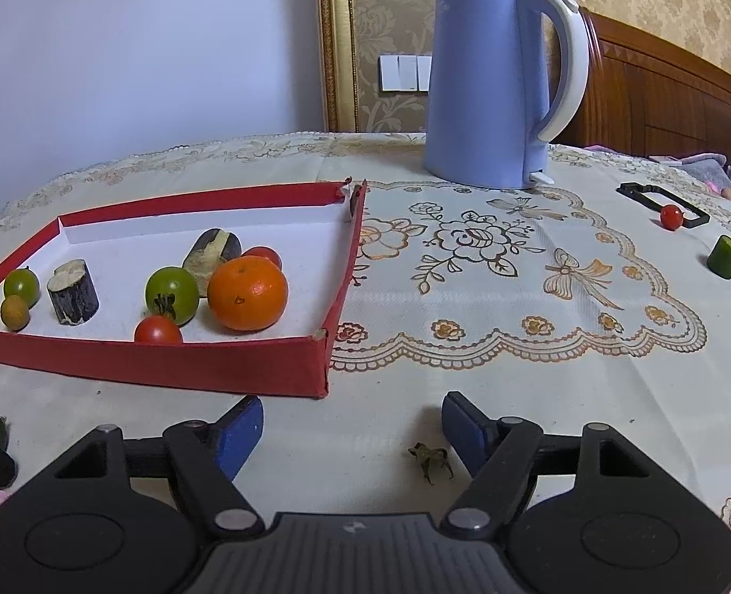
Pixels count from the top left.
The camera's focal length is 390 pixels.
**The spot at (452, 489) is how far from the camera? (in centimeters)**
Maybe 13.3 cm.

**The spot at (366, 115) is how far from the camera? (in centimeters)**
Maybe 87.5 cm.

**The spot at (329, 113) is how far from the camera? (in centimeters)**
Maybe 85.2 cm.

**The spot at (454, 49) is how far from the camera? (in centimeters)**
Maybe 35.1 cm.

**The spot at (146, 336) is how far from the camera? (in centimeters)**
Maybe 17.4 cm.

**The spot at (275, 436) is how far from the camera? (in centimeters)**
Maybe 15.6 cm.

